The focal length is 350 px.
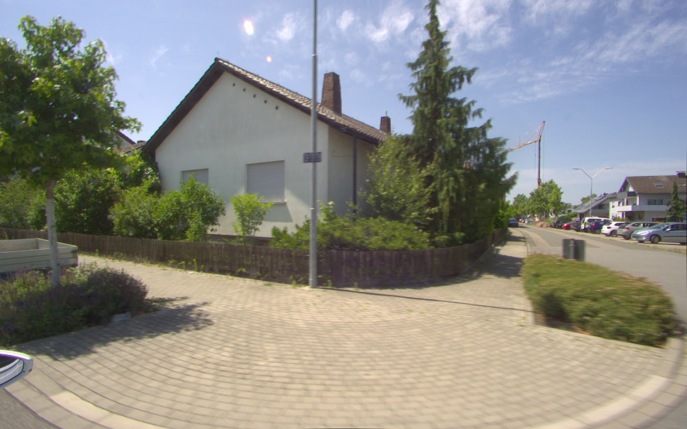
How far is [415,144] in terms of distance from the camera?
1056cm

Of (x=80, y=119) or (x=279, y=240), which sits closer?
(x=80, y=119)

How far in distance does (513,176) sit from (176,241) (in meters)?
10.5

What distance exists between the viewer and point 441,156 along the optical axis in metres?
10.7

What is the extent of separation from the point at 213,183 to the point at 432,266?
9355 mm

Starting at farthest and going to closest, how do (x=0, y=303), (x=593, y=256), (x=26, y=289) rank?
(x=593, y=256)
(x=26, y=289)
(x=0, y=303)

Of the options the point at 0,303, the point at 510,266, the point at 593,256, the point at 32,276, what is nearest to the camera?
the point at 0,303

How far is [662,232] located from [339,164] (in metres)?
25.0

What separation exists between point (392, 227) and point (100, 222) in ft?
47.4

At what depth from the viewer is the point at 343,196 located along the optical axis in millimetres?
11281

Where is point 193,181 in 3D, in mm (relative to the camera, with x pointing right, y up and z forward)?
(-5173, 1318, 12030)

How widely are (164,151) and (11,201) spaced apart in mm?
9627

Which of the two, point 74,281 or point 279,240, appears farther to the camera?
point 279,240

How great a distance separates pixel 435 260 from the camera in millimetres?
7854

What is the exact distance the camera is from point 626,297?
5018mm

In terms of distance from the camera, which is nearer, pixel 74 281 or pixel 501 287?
pixel 74 281

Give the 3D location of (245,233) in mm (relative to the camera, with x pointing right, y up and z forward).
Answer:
(-2884, -367, 10330)

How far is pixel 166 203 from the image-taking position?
11263 millimetres

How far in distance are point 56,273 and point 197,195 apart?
237 inches

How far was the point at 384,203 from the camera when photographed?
30.1 feet

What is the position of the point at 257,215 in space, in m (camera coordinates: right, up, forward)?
(-2.53, 0.16, 10.24)

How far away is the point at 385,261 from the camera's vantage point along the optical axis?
291 inches

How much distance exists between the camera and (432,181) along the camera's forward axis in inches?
437
